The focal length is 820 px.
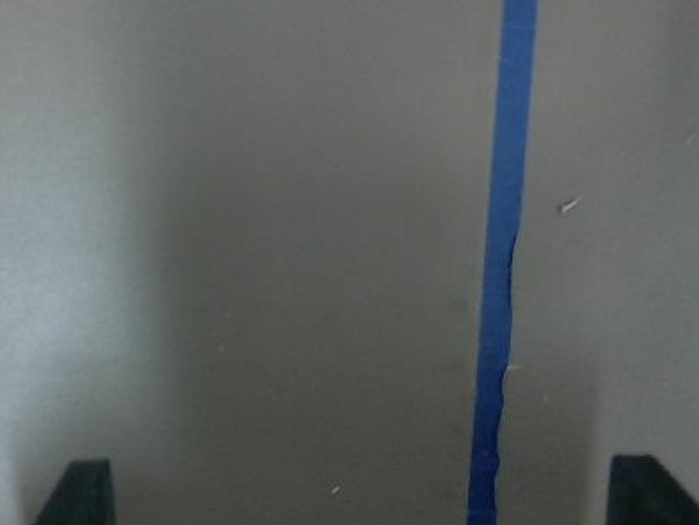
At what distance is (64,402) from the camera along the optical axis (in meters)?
0.26

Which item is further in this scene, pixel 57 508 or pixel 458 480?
pixel 458 480

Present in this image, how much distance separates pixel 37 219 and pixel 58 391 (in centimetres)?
5.7

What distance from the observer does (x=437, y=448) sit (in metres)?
0.27

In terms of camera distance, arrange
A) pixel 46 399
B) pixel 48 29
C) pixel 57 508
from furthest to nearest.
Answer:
pixel 46 399, pixel 48 29, pixel 57 508

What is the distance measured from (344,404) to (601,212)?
99 millimetres

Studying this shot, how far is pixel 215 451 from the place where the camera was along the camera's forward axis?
0.876ft

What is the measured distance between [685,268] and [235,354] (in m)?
0.14

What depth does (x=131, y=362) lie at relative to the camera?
0.26 metres

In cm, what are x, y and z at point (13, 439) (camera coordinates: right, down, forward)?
(-11.1, 5.8, 26.5)

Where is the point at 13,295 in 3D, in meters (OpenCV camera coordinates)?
(-0.106, 0.010, 0.255)

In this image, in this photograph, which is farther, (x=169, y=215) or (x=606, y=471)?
(x=606, y=471)

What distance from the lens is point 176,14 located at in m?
0.24

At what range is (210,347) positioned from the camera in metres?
0.26

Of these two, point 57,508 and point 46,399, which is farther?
point 46,399

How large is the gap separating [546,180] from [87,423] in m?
0.16

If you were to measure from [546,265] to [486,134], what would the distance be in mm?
44

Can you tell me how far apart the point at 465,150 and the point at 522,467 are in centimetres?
10.4

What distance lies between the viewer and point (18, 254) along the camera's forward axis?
0.827 feet

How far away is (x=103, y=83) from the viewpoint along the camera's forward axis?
0.24 meters

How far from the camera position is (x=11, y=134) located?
24.4 centimetres

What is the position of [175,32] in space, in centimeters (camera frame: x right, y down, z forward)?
(-5.1, -6.7, 23.9)

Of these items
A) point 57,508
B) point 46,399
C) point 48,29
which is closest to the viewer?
point 57,508
